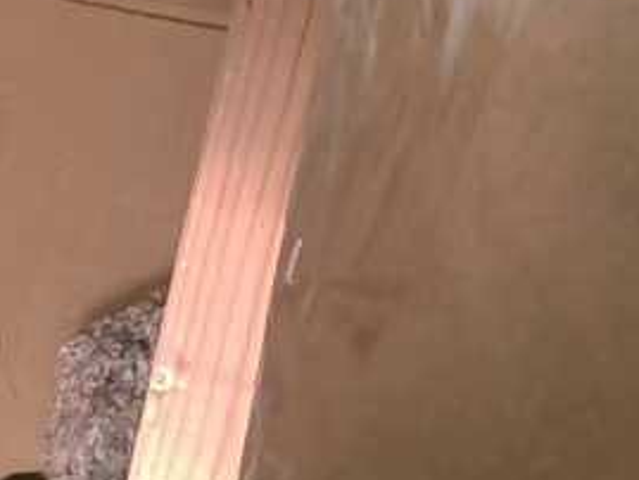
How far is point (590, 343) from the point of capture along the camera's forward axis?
0.052 metres

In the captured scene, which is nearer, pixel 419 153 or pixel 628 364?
pixel 628 364

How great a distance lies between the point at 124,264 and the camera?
23.8 cm

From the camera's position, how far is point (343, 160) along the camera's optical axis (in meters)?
0.099

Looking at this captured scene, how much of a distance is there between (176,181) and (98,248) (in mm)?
29

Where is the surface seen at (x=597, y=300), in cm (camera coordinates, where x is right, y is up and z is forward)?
(1.5, -0.4, 5.2)

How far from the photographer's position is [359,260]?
0.088 meters

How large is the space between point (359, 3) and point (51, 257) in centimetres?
16.4

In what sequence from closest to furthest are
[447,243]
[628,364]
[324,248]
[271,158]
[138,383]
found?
[628,364] → [447,243] → [324,248] → [271,158] → [138,383]

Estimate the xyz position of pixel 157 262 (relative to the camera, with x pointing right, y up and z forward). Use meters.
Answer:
(-0.041, -0.006, 0.235)

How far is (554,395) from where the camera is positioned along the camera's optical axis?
5.4cm

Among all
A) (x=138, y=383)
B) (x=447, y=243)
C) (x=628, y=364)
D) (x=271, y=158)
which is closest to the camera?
(x=628, y=364)

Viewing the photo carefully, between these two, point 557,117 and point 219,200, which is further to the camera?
point 219,200

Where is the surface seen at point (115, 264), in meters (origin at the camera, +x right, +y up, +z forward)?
(-0.053, -0.007, 0.239)

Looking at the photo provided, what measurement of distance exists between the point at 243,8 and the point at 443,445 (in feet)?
0.382

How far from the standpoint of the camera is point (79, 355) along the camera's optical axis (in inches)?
8.78

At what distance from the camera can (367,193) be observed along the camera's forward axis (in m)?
0.090

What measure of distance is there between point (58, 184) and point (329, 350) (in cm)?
17.2

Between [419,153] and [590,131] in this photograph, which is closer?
[590,131]

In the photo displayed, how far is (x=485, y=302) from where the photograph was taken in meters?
0.063

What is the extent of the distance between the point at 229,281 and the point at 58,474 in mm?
87

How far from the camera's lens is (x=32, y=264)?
24.8 centimetres

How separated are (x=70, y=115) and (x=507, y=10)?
19.3 cm
